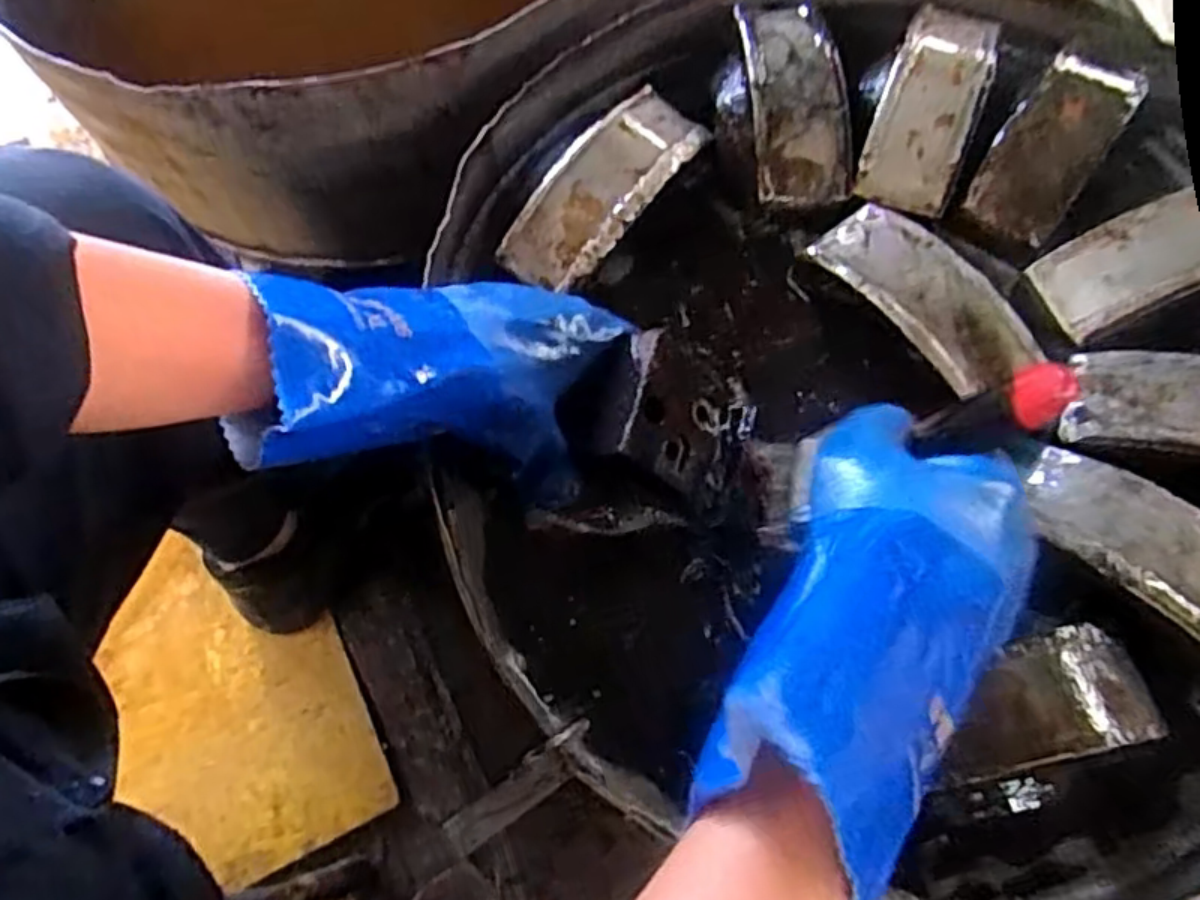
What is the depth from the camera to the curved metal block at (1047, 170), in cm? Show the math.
Edges: (1105, 65), (982, 247)
Physical size across the line of sight ≈ 13.5 cm
Size in the image = √((1105 − 982)² + (247 − 65)²) = 220 px
Focal length ≈ 860 px
Distance = focal length × physical size ÷ size in the image = 860 × 13.5 ÷ 220 = 52.8 cm
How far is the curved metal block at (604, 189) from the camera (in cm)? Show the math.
Edges: (673, 106), (520, 281)
Physical size across the line of sight ≈ 14.4 cm
Size in the image = √((673 − 520)² + (281 − 106)²) = 232 px
Distance = focal length × physical size ÷ size in the image = 860 × 14.4 ÷ 232 = 53.4 cm
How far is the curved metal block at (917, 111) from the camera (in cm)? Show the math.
Edges: (962, 14), (894, 210)
Physical size across the line of sight ≈ 13.1 cm
Size in the image = √((962 − 894)² + (210 − 14)²) = 207 px
Distance = focal length × physical size ÷ size in the image = 860 × 13.1 ÷ 207 = 54.4 cm
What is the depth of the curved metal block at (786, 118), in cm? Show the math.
Edges: (785, 6), (811, 208)
Physical size across the line of sight ≈ 13.1 cm
Size in the image = √((811 − 785)² + (208 − 6)²) = 204 px
Distance = focal length × physical size ÷ size in the image = 860 × 13.1 ÷ 204 = 55.2 cm
